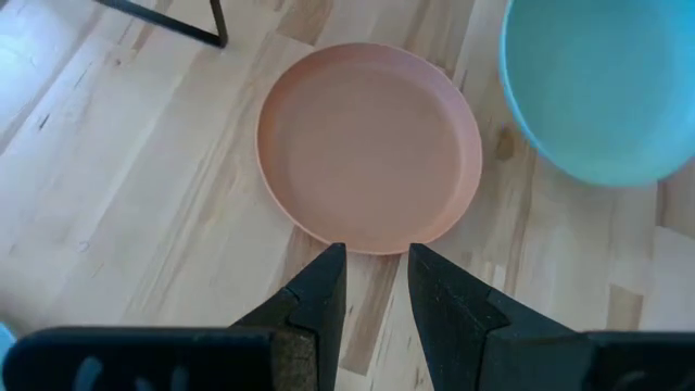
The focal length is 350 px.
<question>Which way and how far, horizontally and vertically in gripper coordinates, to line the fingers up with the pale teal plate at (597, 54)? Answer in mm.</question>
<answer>193 mm to the right; 69 mm up</answer>
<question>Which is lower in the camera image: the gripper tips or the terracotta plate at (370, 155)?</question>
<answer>the gripper tips</answer>
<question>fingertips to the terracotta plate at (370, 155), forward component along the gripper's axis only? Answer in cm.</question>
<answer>20 cm</answer>
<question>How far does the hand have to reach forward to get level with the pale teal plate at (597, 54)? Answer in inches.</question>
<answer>8 in</answer>
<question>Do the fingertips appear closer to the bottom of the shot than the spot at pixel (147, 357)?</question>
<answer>no</answer>
